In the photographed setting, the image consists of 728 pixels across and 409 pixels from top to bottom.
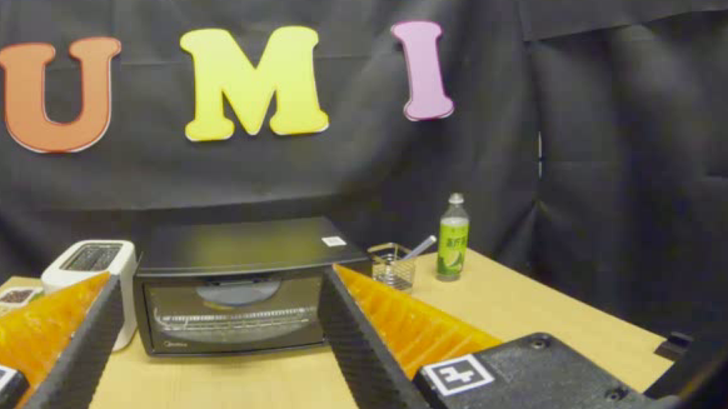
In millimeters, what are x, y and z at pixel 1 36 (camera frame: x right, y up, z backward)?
(-826, 431, -595)

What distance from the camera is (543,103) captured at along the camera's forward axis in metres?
1.17

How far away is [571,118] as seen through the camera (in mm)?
1099

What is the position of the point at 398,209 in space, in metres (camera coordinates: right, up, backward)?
(0.093, -0.017, -1.099)

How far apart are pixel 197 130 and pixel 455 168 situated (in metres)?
0.71

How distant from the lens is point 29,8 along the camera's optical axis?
0.61 meters

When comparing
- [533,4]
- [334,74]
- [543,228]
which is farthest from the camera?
[543,228]

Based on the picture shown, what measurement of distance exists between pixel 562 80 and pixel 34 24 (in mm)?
1455

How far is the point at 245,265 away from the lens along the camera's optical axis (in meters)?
0.53

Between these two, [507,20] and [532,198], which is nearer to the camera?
[507,20]

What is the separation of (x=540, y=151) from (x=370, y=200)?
1.972 ft

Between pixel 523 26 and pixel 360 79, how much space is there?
2.031ft

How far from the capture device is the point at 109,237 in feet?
2.64

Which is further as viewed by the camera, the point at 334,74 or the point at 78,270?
the point at 334,74

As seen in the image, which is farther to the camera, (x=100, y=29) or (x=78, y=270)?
(x=100, y=29)

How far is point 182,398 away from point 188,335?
11.4cm

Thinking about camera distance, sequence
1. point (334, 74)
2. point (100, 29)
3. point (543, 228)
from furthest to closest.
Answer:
point (543, 228), point (334, 74), point (100, 29)

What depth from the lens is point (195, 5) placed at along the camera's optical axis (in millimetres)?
793

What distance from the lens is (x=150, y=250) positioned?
55.3 cm

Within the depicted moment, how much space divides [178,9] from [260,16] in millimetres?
205

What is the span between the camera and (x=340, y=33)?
95.8 centimetres

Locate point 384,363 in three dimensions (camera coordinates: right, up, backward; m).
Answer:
(0.009, -0.047, -0.099)

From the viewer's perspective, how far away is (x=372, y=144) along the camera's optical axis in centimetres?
102.2
